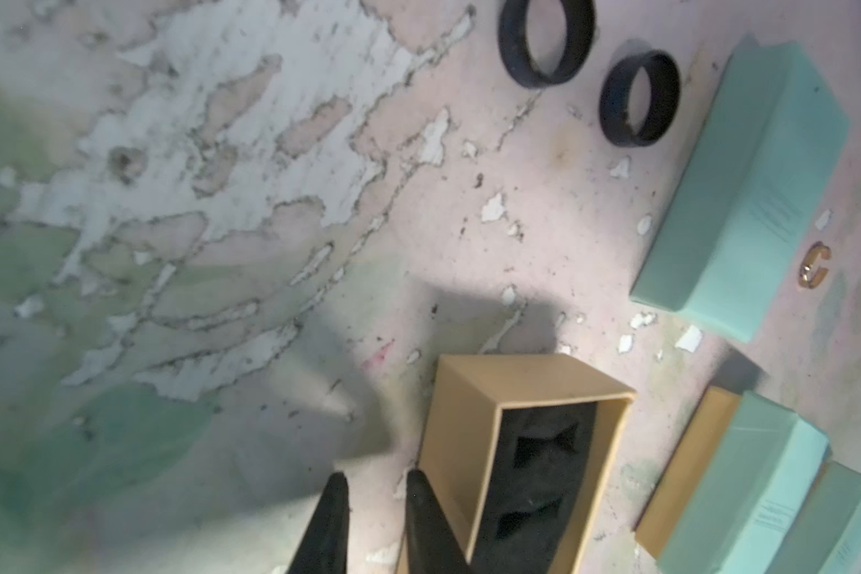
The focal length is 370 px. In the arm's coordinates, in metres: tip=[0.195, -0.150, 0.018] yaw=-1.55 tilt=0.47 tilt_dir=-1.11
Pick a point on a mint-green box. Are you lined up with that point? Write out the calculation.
Mint-green box: at (759, 169)
Going straight down, the gripper lands at: (368, 460)
Error right in the image ≈ 0.114 m
Error up in the image ≈ 0.071 m
Image right, in the arm's axes = (cos(yaw), sin(yaw)) = (cos(-1.55), sin(-1.55)) = (0.021, -1.000)
Image up, in the arm's axes = (-sin(yaw), cos(yaw)) = (1.000, 0.021)
Move = error right × image right + error up × image up = 0.114 × (0.021, -1.000) + 0.071 × (1.000, 0.021) = (0.073, -0.113) m
Goal = tip + move = (0.195, -0.150) + (0.073, -0.113) = (0.268, -0.263) m
Distance to move = √(0.073² + (-0.113)²) = 0.135 m
Lined up (within 0.02 m)? 0.135 ≥ 0.02, so no
